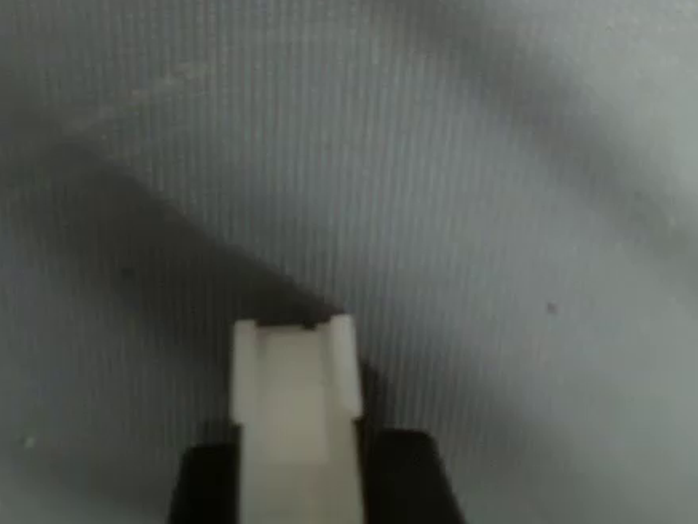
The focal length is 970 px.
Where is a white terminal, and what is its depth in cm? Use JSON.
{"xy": [296, 395], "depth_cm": 10.0}
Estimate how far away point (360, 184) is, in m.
0.10
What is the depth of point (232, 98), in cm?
9.1
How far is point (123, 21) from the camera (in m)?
0.09
